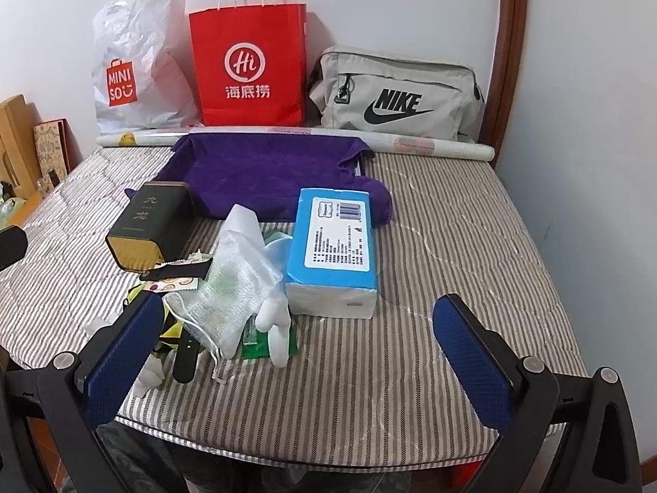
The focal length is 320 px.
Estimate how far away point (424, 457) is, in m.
0.198
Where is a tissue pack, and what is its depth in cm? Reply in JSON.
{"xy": [331, 265], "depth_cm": 30.7}
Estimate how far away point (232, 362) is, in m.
0.282
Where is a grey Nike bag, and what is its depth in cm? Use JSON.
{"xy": [365, 90], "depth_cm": 59.7}
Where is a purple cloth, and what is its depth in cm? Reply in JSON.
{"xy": [259, 171], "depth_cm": 54.7}
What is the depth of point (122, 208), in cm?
48.1
